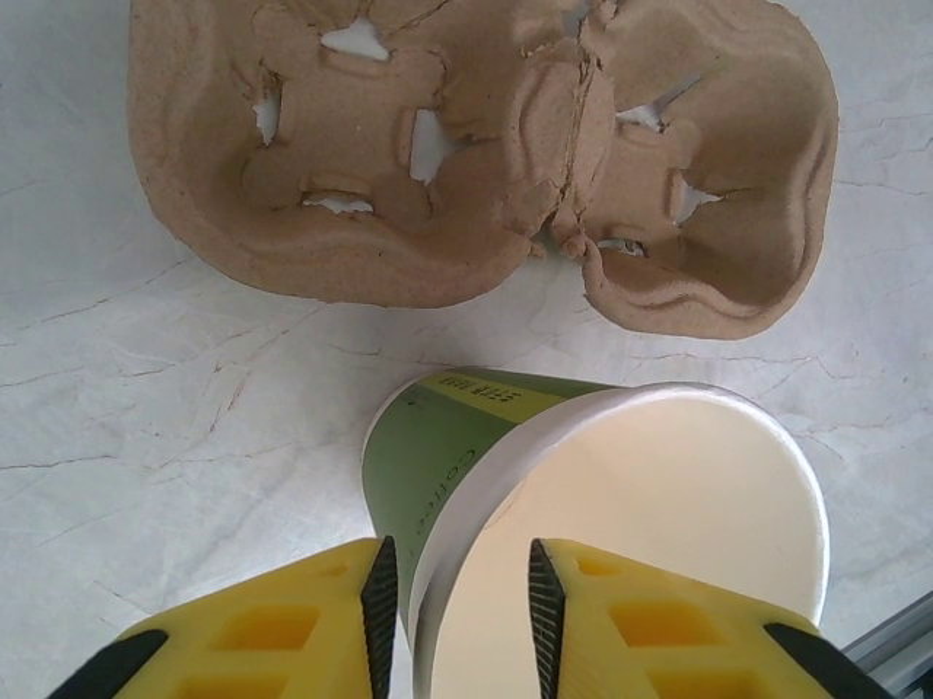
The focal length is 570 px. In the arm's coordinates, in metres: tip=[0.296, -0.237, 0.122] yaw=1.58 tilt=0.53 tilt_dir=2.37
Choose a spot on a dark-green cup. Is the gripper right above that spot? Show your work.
Dark-green cup: pixel (439, 466)
Going straight down, the gripper lands at: (426, 527)
Gap right in the image ≈ 0.004 m
Gap up in the image ≈ 0.011 m
Image right, in the arm's axes = (cos(yaw), sin(yaw)) = (cos(1.58), sin(1.58)) = (-0.009, 1.000)
Image up, in the arm's axes = (-sin(yaw), cos(yaw)) = (-1.000, -0.009)
Move = gap right × image right + gap up × image up = 0.004 × (-0.009, 1.000) + 0.011 × (-1.000, -0.009) = (-0.011, 0.004) m
New position = tip + move = (0.296, -0.237) + (-0.011, 0.004) = (0.285, -0.233) m
Length of the move = √((-0.011)² + 0.004²) = 0.012 m
Lined up (within 0.02 m)? 0.012 < 0.02, so yes
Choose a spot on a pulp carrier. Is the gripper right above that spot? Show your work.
Pulp carrier: pixel (481, 160)
Going straight down, the gripper lands at: (426, 527)
Gap right in the image ≈ 0.037 m
Gap up in the image ≈ 0.085 m
Image right, in the arm's axes = (cos(yaw), sin(yaw)) = (cos(1.58), sin(1.58)) = (-0.009, 1.000)
Image up, in the arm's axes = (-sin(yaw), cos(yaw)) = (-1.000, -0.009)
Move = gap right × image right + gap up × image up = 0.037 × (-0.009, 1.000) + 0.085 × (-1.000, -0.009) = (-0.085, 0.036) m
New position = tip + move = (0.296, -0.237) + (-0.085, 0.036) = (0.211, -0.201) m
Length of the move = √((-0.085)² + 0.036²) = 0.092 m
Lined up (within 0.02 m)? 0.092 ≥ 0.02, so no
